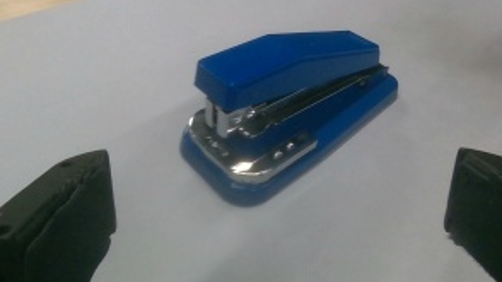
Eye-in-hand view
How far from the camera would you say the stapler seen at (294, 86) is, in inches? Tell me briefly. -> Maybe 6.6 inches.
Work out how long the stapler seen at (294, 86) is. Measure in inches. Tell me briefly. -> Around 4.5 inches, longest side.
